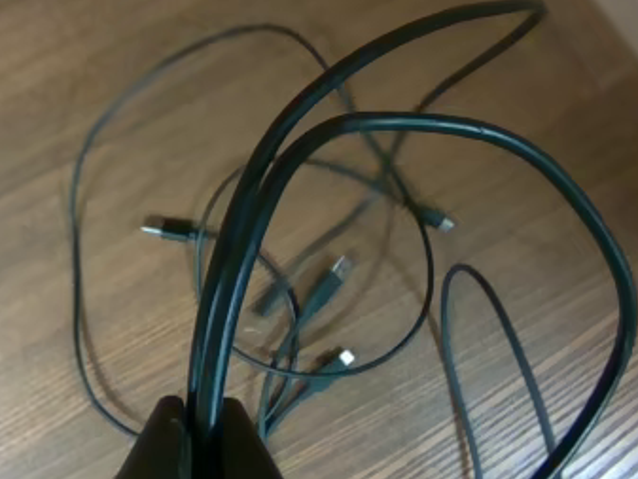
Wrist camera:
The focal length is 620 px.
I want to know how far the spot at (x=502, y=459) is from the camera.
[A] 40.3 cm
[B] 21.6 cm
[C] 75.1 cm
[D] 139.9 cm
[A] 40.3 cm

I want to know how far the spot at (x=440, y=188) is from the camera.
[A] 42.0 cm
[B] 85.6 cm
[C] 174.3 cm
[A] 42.0 cm

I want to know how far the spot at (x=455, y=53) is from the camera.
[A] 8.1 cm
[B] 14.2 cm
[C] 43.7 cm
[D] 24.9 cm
[C] 43.7 cm

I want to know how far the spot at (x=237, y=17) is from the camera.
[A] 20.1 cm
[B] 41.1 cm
[B] 41.1 cm

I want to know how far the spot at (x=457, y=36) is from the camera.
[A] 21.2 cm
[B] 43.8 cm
[B] 43.8 cm

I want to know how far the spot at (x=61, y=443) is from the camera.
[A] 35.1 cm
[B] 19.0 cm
[A] 35.1 cm

